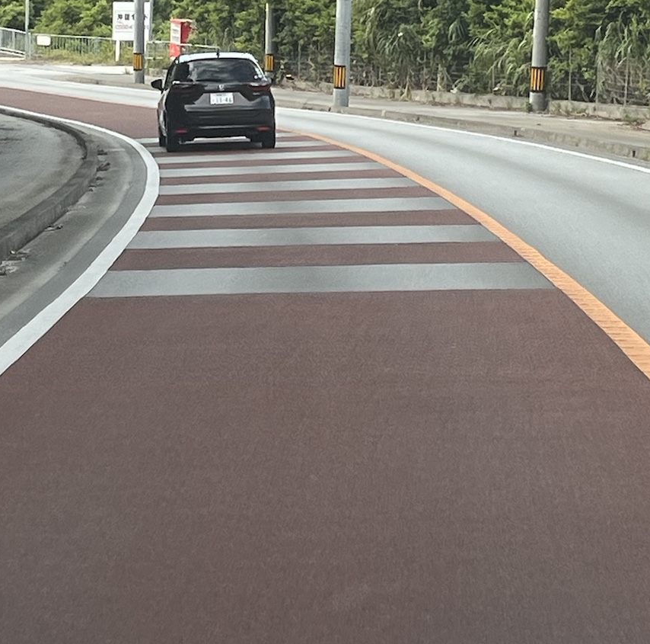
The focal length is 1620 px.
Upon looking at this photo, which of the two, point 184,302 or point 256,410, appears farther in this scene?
point 184,302

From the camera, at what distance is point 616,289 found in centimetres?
1125

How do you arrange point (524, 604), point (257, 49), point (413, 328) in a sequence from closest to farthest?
1. point (524, 604)
2. point (413, 328)
3. point (257, 49)

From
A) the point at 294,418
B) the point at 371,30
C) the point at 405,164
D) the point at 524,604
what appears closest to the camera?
the point at 524,604

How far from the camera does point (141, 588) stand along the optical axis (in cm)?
497

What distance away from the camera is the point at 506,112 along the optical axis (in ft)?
132

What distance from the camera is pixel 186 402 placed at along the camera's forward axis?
25.1 ft

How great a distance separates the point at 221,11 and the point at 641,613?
6092 cm

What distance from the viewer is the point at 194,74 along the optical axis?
25284 millimetres

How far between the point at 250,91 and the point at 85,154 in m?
3.01

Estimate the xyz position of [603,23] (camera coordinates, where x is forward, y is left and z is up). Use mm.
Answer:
(38403, -6535, 7014)

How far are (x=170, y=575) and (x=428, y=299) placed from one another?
583 centimetres

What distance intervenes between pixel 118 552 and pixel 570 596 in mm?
1490

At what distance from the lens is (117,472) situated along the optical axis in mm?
6377

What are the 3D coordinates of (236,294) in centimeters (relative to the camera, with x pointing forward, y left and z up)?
(1106, 60, 19)

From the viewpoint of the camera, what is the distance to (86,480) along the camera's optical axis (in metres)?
6.27

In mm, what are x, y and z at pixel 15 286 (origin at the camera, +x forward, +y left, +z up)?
(11530, 2208, 255)

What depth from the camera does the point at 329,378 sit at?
8.18 meters

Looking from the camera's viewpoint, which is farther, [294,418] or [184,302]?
[184,302]

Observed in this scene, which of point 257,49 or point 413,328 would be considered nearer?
point 413,328

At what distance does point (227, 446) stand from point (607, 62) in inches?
1280

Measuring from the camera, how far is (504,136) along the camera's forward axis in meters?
30.5

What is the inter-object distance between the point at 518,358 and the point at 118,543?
12.1ft
